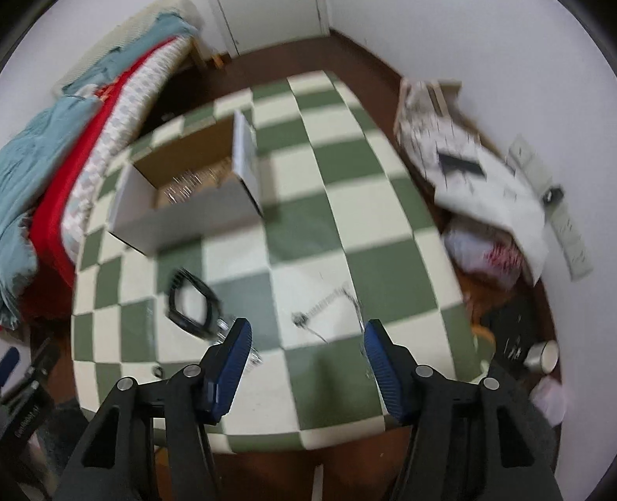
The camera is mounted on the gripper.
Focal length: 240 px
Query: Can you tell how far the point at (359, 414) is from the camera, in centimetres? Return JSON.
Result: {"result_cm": 17.0}
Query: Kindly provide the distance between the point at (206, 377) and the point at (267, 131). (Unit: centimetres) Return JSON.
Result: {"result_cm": 34.1}
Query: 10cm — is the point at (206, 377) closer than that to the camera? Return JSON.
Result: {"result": true}
